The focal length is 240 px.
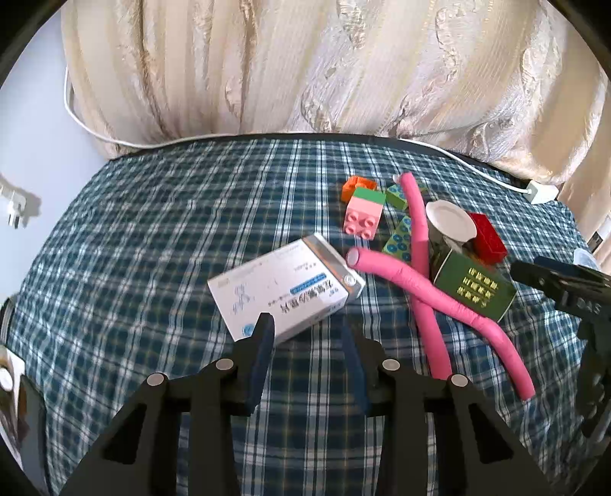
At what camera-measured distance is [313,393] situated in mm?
136

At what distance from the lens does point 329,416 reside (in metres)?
0.126

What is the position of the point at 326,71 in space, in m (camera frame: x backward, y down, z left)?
(-0.287, -0.298, -0.032)

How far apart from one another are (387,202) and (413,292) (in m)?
0.142

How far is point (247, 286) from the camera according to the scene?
0.531 feet

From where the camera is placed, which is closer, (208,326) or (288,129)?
(208,326)

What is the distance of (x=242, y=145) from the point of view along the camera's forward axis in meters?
0.352

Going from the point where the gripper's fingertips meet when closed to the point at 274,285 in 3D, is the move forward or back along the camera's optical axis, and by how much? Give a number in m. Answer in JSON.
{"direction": "forward", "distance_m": 0.033}

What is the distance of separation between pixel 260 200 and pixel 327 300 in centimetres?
15.1

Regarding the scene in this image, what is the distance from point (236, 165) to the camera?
308 millimetres

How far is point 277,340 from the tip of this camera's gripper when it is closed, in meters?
0.032

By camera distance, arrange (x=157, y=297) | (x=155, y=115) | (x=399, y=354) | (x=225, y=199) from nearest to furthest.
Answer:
1. (x=399, y=354)
2. (x=157, y=297)
3. (x=225, y=199)
4. (x=155, y=115)

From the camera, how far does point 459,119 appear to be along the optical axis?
0.296 m

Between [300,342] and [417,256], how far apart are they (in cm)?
11.7

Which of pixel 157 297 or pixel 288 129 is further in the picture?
pixel 288 129

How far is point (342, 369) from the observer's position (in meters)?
0.147

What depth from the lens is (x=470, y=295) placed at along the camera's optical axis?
138 mm

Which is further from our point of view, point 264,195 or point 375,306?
point 264,195

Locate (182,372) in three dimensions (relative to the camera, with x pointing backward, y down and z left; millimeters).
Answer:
(-138, 82, 89)

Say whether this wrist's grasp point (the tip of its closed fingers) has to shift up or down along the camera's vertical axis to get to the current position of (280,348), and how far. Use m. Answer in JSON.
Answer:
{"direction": "down", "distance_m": 0.028}

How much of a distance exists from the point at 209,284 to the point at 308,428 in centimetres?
12.2

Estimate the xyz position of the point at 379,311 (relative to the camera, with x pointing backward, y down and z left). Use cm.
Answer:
(-17.4, 4.2, -5.7)

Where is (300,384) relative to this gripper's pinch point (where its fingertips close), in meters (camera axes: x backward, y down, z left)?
(-0.008, 0.048, 0.003)

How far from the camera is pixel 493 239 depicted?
20.4 centimetres

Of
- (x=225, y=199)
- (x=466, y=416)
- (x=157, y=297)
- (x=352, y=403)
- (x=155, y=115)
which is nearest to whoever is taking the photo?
(x=466, y=416)

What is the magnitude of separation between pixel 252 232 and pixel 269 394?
14.9 centimetres

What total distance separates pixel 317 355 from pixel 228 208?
0.600 feet
